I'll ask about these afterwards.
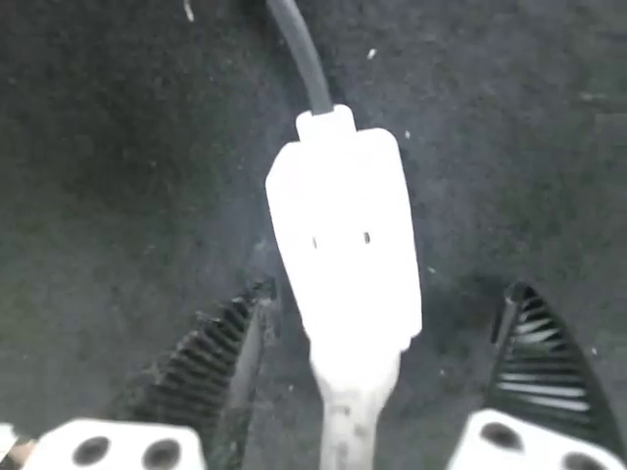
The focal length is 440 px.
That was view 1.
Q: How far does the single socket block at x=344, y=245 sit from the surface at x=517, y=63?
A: 53 millimetres.
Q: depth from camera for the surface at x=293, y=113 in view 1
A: 104 millimetres.
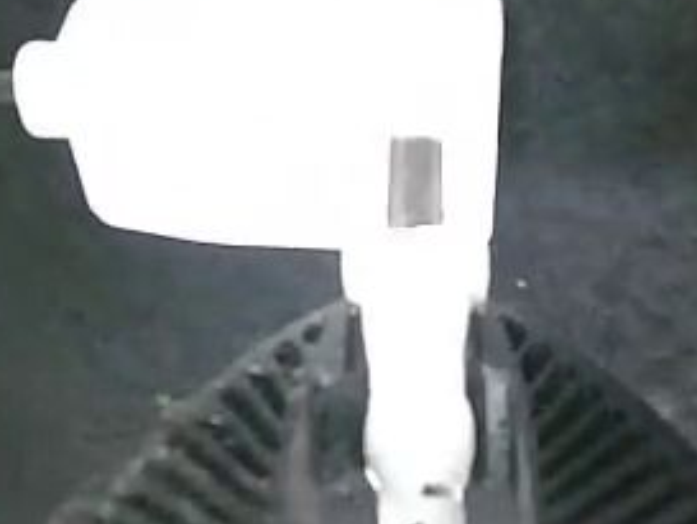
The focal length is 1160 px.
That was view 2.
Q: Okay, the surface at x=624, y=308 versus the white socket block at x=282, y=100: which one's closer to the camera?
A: The white socket block at x=282, y=100.
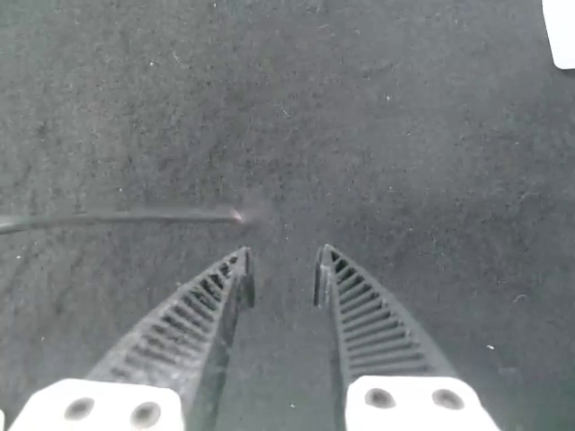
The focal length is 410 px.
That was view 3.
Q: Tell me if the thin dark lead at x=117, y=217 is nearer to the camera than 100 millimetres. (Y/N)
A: N.
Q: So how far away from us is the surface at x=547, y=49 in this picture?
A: 190 millimetres.
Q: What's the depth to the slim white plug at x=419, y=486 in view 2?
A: 131 millimetres.
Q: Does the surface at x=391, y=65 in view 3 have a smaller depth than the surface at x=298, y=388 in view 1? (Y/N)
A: N.
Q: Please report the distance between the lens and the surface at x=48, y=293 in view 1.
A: 142 millimetres.
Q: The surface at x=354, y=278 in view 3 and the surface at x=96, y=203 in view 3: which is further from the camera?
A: The surface at x=96, y=203 in view 3.
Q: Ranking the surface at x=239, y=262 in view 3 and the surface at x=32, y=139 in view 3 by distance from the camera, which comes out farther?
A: The surface at x=32, y=139 in view 3.
